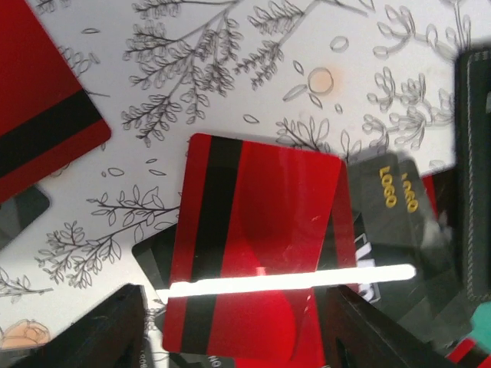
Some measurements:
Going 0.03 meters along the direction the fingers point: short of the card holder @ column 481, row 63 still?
Yes.

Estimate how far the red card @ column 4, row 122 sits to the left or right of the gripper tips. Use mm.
left: 74

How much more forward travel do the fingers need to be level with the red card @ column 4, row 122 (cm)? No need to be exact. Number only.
3

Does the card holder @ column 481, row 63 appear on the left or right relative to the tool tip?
right

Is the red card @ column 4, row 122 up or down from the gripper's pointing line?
up

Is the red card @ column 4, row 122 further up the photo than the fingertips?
Yes.

